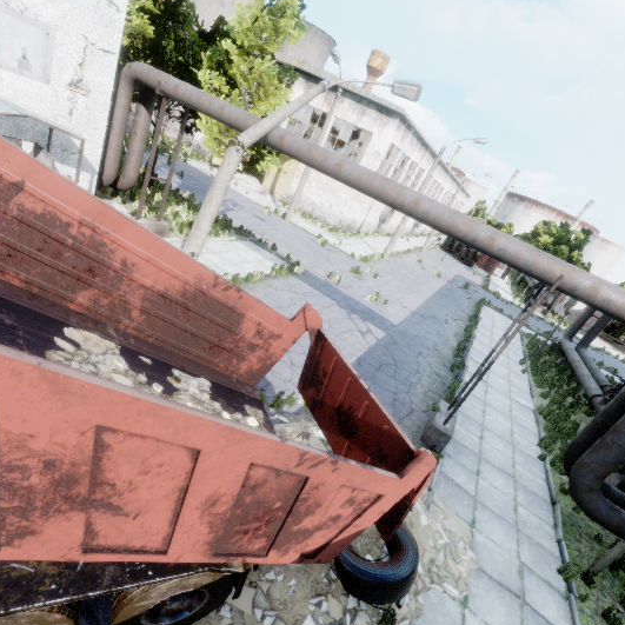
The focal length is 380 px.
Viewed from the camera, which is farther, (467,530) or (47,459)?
(467,530)

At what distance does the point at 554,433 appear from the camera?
13807mm

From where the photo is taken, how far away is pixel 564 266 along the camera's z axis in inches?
323

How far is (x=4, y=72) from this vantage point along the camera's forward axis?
9.31 metres

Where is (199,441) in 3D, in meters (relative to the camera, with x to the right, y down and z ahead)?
(-0.72, 0.83, 2.34)

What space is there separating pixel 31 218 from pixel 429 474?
513 centimetres

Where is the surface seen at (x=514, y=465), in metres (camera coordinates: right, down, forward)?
(5.83, 4.44, 11.04)

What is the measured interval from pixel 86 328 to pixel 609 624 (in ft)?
34.6

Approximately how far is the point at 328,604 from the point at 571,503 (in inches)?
348

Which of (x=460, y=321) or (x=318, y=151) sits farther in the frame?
(x=460, y=321)

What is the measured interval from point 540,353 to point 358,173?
18.5 meters

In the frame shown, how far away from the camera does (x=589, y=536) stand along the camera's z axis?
9558 millimetres

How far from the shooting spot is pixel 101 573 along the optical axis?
10.3ft

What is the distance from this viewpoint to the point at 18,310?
12.6 ft

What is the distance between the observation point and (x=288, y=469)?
115 inches

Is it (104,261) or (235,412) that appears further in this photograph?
(235,412)

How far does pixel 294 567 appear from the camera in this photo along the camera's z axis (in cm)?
520

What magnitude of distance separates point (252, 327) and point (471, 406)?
1034cm

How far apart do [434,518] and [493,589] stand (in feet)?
4.64

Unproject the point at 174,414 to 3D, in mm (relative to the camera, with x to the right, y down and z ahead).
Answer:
(-805, 597, 2133)

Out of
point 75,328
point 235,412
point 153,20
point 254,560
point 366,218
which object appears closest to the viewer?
point 254,560

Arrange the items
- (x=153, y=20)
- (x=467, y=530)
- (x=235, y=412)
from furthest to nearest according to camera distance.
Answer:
(x=153, y=20)
(x=467, y=530)
(x=235, y=412)

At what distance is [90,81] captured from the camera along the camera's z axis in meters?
11.1
